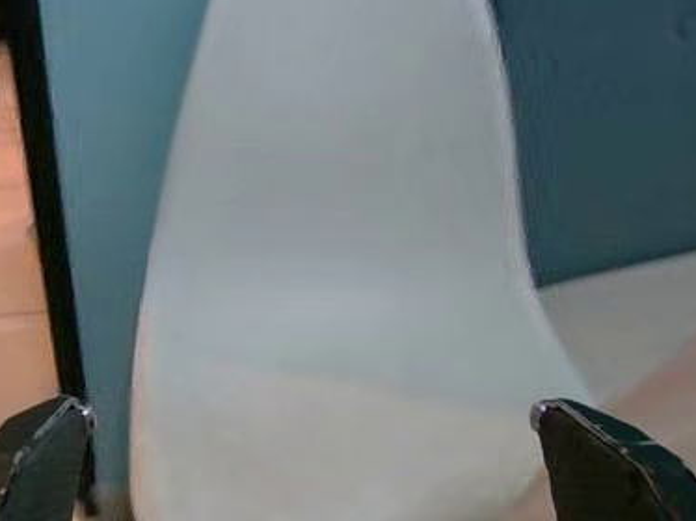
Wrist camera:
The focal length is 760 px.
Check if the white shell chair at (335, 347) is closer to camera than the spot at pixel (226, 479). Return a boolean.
False
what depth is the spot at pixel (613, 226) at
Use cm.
Approximately 89.0 centimeters
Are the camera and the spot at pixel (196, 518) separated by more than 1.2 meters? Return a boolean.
False
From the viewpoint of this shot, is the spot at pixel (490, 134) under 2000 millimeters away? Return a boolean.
True
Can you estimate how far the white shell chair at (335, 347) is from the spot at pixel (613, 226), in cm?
Approximately 35.9 centimeters
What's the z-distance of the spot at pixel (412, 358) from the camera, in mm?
Approximately 751 millimeters
